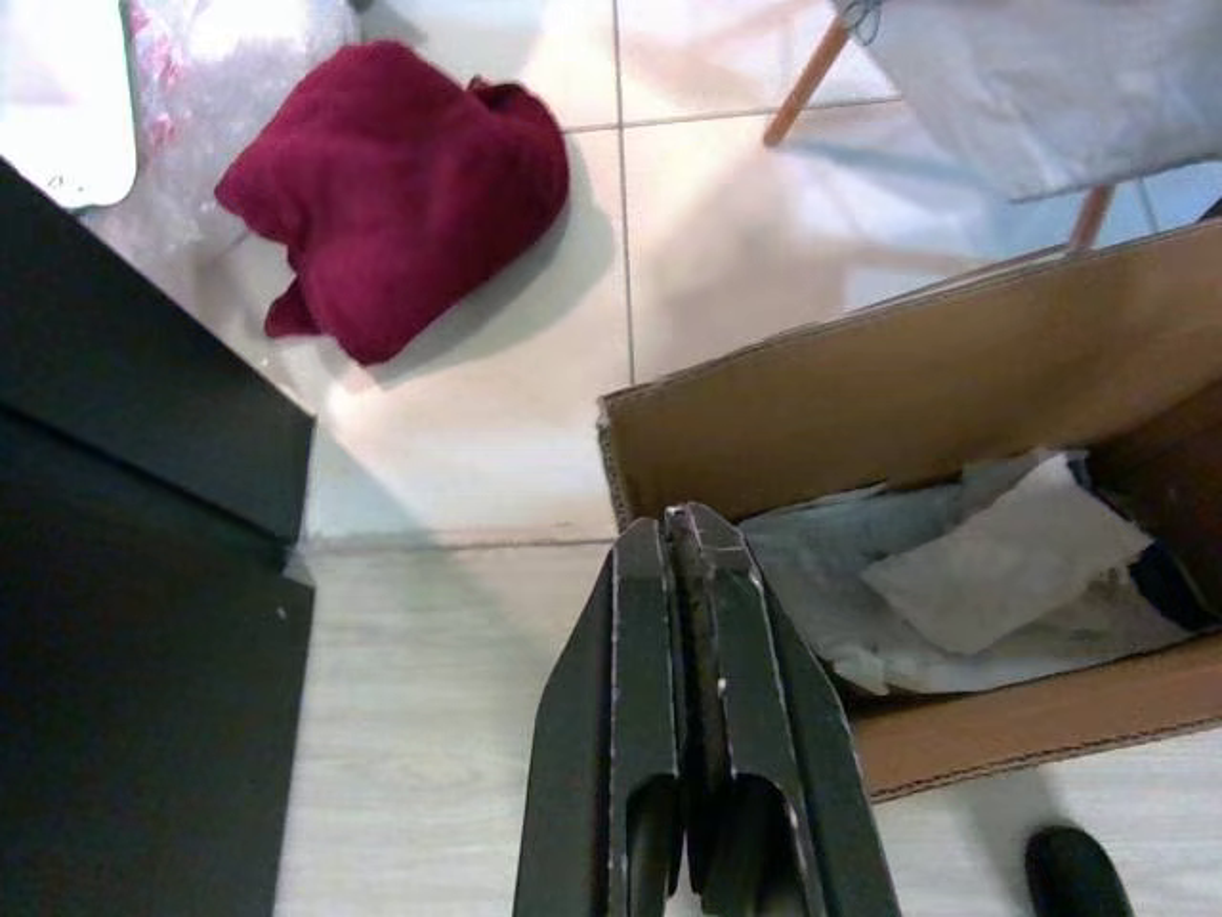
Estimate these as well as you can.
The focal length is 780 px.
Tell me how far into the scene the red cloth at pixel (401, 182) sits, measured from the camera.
about 28.5 in
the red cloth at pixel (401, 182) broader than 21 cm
yes
